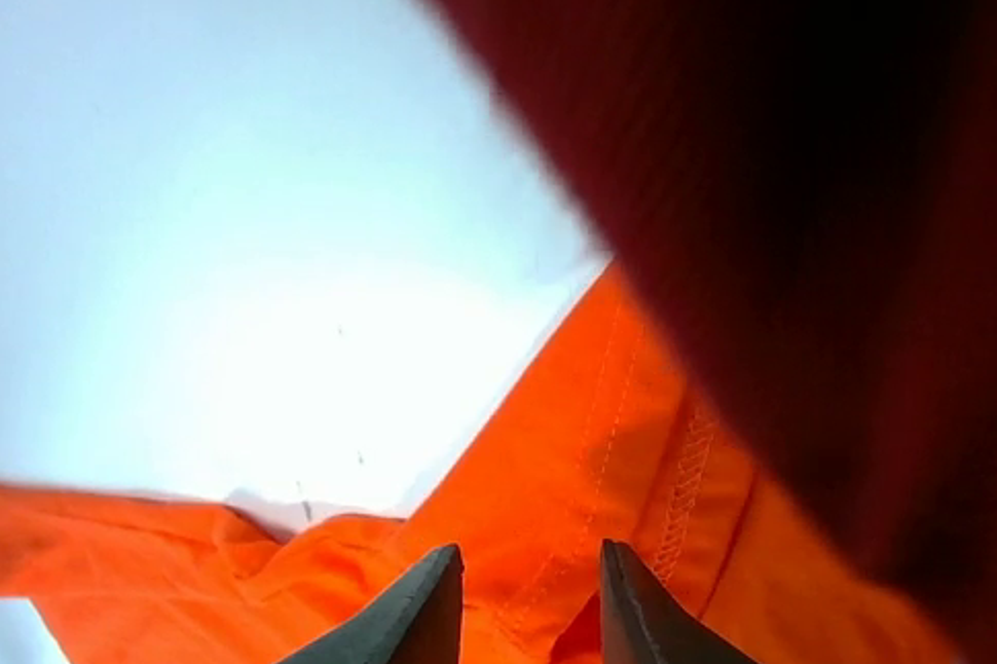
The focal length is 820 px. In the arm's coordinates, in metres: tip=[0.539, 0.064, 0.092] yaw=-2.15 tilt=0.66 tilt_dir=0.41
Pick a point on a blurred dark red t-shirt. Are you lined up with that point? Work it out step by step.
Blurred dark red t-shirt: pixel (884, 223)
Going straight down, the gripper lands at: (670, 429)
Offset right in the picture ≈ 0.040 m
Offset up in the picture ≈ 0.054 m
Picture right, in the arm's axes = (cos(yaw), sin(yaw)) = (cos(-2.15), sin(-2.15)) = (-0.547, -0.837)
Picture up, in the arm's axes = (-sin(yaw), cos(yaw)) = (0.837, -0.547)
Move = offset right × picture right + offset up × picture up = 0.040 × (-0.547, -0.837) + 0.054 × (0.837, -0.547) = (0.023, -0.063) m
Target = tip + move = (0.539, 0.064) + (0.023, -0.063) = (0.562, 0.001) m
Length of the move = √(0.023² + (-0.063)²) = 0.067 m
Lined up (within 0.02 m)? 0.067 ≥ 0.02, so no
